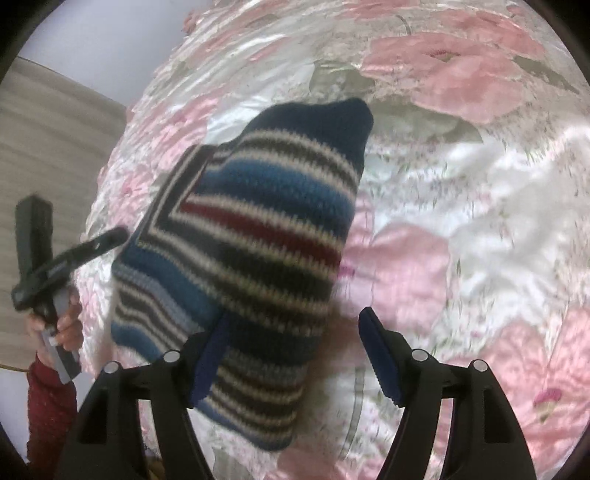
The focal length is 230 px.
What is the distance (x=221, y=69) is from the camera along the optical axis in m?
0.34

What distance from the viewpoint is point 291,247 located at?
131 mm

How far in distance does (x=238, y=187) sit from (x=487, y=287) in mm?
193

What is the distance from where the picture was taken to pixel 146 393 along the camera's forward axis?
5.8 cm

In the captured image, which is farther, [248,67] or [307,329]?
[248,67]

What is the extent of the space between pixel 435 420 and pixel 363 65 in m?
0.33

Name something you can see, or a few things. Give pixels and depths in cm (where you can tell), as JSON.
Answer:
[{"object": "garment", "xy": [257, 229], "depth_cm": 13.4}, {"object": "dark red sleeve", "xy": [48, 402]}]

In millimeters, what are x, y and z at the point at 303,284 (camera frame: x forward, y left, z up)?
(133, -5, -19)

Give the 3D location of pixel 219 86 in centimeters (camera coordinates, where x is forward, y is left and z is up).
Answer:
(32.3, 14.2, 30.8)

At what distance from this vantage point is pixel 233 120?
279 mm

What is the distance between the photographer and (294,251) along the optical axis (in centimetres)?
13.1

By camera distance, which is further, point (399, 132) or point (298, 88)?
point (298, 88)

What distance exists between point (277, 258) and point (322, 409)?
135 millimetres

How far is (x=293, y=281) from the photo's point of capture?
13.1cm

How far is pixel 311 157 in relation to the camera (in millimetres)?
133

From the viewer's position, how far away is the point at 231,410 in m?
0.14

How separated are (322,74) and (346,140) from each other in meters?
0.18

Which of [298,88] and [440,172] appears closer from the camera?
[440,172]
